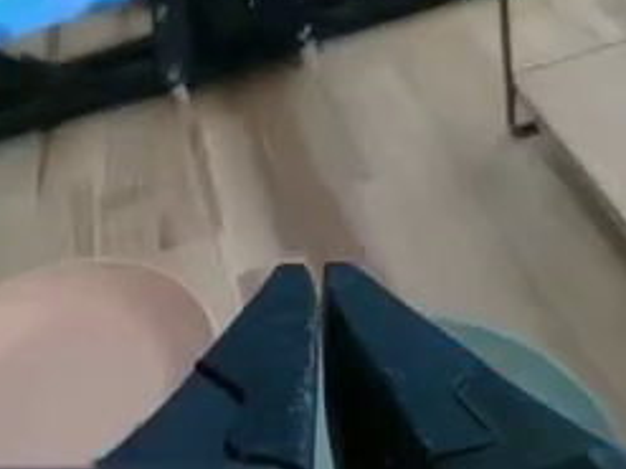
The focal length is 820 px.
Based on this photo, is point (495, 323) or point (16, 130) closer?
point (495, 323)

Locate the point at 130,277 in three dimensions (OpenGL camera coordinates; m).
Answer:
(-0.113, -0.026, -0.507)

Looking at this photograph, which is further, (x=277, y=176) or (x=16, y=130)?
(x=16, y=130)

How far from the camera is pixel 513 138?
537mm

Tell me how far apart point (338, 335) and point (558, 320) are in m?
0.369

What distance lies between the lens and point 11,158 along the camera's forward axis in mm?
624

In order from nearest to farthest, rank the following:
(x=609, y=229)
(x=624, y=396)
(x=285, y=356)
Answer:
1. (x=285, y=356)
2. (x=624, y=396)
3. (x=609, y=229)

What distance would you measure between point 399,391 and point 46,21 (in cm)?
78.0

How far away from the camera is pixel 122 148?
23.94 inches

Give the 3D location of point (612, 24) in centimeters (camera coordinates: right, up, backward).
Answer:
(21.3, 15.2, -59.9)

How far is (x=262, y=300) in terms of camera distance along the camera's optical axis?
0.093 metres

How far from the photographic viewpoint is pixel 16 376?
47.1cm

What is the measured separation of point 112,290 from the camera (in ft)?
1.654

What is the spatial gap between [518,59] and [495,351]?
0.264m

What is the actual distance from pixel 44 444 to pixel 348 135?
27.8 cm

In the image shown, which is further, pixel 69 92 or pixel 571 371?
pixel 69 92

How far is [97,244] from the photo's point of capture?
539 millimetres

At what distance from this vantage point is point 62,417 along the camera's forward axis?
0.446 meters

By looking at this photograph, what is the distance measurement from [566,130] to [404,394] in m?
0.421

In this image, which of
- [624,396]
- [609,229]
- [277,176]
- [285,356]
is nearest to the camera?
[285,356]

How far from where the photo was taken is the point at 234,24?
2.072ft

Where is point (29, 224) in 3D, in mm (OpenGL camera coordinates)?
(-200, 7, -566)

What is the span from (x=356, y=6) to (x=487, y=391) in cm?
61.8
